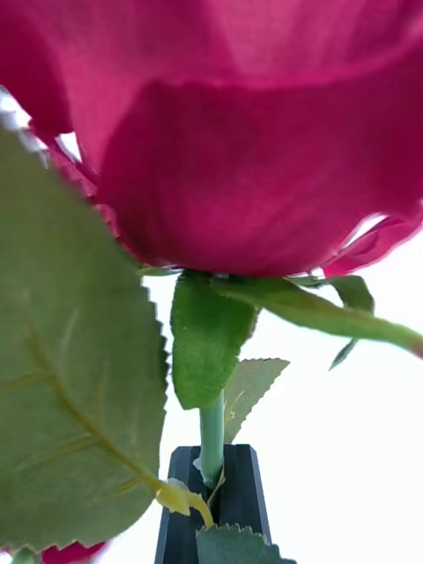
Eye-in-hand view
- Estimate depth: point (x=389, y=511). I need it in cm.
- 22.0 cm.
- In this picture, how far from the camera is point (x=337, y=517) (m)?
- 0.229 m.
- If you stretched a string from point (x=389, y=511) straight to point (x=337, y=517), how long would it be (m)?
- 0.032 m.
